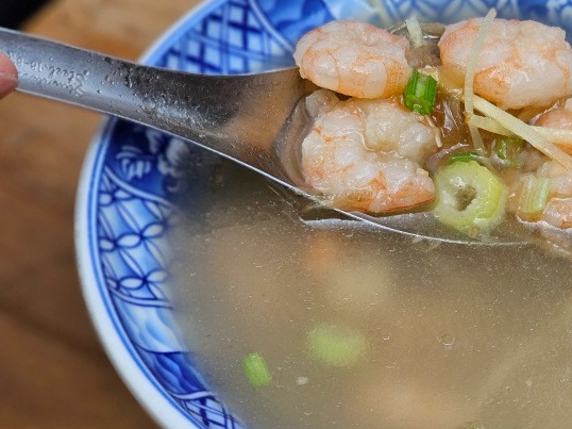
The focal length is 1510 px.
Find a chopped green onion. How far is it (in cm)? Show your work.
Position in the image: (469, 198)
Edges: (440, 169), (498, 224)
Span in the image = √((498 - 440)² + (224 - 169)²) = 80 px
True span ≈ 1.7 cm
Distance from the camera = focal length · true span / span in the image = 1510 · 1.7 / 80 = 32.1 cm
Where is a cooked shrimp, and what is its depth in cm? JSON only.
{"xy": [511, 62], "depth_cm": 31.6}
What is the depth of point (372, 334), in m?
0.30
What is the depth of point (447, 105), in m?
0.33
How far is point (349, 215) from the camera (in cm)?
32.1
